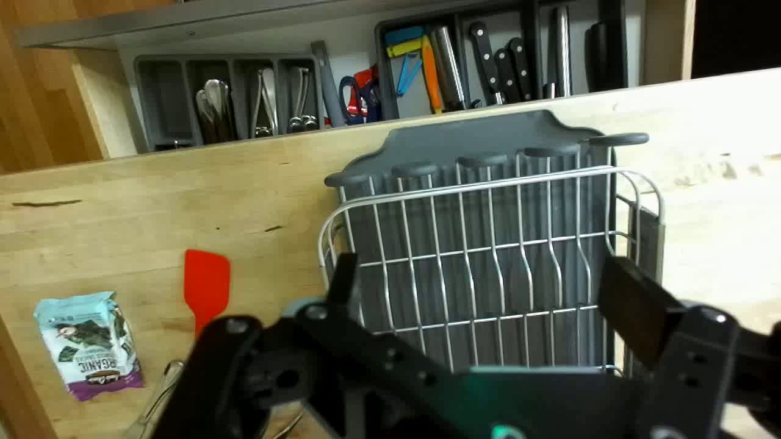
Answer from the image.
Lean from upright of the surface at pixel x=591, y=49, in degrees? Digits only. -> 48
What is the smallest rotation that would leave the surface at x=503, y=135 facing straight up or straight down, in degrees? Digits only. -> 56
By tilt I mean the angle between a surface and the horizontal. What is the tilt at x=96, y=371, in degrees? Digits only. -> 6
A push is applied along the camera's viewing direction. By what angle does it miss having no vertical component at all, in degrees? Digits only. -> 72
